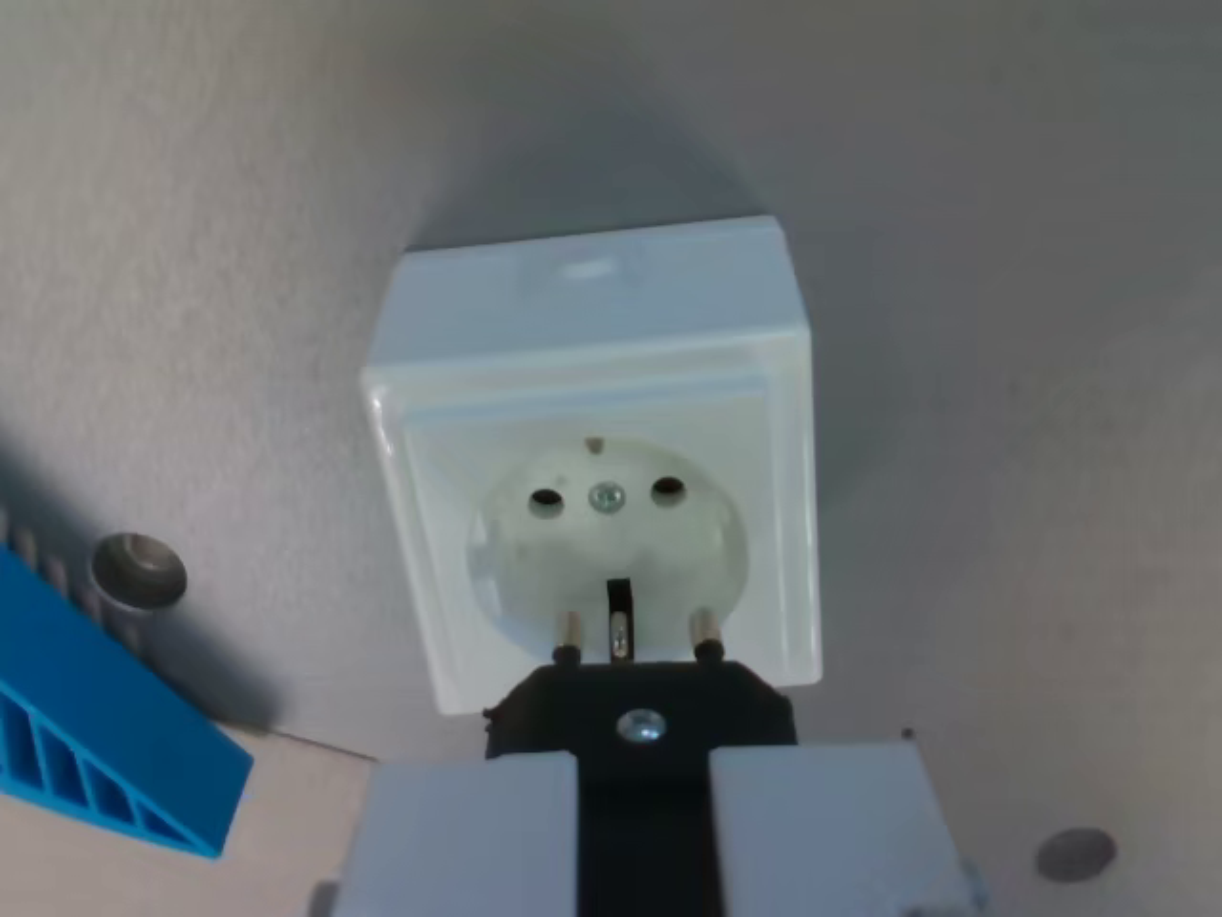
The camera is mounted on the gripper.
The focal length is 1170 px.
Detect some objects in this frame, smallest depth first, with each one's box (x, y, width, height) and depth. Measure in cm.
- white power socket: [363, 218, 458, 495]; 15.6 cm
- blue plastic part: [0, 546, 252, 312]; 21.1 cm

